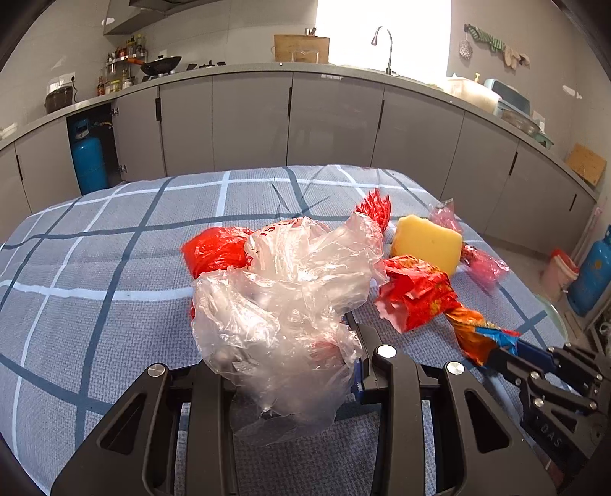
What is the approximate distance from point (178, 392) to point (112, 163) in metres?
1.968

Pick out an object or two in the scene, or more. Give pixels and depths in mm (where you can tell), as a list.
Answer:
- blue gas cylinder (89, 160)
- sink tap (389, 56): 1014 mm
- wok (160, 65)
- long grey countertop (343, 73): 829 mm

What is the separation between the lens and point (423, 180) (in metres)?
1.073

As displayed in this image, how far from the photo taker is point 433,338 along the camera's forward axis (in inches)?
6.33

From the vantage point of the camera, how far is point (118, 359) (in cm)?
11.8

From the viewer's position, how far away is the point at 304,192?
0.328 m

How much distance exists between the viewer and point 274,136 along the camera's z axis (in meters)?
1.083

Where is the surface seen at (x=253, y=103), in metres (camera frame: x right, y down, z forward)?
(-0.244, -0.726, 0.984)

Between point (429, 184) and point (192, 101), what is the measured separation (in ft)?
4.430

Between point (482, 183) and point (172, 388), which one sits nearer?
point (172, 388)

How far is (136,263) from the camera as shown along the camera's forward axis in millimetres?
194

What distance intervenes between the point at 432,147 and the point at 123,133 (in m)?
1.912

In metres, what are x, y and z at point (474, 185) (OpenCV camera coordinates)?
(0.938, -0.357, 1.006)

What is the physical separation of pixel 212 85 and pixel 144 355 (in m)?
1.284

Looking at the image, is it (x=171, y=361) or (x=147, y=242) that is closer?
(x=171, y=361)

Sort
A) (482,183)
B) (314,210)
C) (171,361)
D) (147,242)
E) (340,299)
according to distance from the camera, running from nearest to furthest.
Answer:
(340,299) < (171,361) < (147,242) < (314,210) < (482,183)

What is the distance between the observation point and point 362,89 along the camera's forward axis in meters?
0.868

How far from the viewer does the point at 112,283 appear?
170mm
